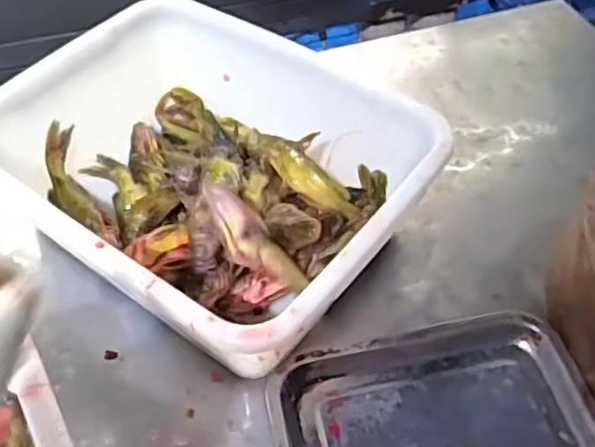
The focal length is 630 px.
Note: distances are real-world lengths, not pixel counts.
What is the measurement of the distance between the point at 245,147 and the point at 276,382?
0.273m

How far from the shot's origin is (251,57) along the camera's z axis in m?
0.675

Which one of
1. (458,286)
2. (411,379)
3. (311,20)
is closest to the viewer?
(411,379)

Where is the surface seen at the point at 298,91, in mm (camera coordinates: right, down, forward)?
(1, -138, 666)

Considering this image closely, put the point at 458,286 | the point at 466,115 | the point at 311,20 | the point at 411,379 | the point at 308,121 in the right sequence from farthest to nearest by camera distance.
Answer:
the point at 311,20, the point at 466,115, the point at 308,121, the point at 458,286, the point at 411,379

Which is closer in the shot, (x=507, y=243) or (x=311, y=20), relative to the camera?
(x=507, y=243)

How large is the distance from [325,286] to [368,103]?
230mm

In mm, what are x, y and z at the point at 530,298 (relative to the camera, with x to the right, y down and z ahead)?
(218, 70, 604)

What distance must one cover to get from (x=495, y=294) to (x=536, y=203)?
13.1 centimetres

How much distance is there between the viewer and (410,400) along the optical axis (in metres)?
0.536

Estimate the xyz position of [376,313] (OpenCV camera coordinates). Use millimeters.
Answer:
(74, 85, 599)

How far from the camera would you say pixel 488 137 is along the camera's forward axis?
71.1cm

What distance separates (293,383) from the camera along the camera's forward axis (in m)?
0.530

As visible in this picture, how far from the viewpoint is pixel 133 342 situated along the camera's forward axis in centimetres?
56.2

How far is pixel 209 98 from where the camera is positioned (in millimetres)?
723

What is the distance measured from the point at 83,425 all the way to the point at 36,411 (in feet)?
0.456

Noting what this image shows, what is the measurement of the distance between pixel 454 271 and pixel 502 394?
128 mm

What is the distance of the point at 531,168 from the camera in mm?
698

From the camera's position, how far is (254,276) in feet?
1.862

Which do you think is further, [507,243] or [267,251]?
[507,243]

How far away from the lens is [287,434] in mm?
502

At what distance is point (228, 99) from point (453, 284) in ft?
1.048

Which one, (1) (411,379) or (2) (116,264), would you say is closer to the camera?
(2) (116,264)
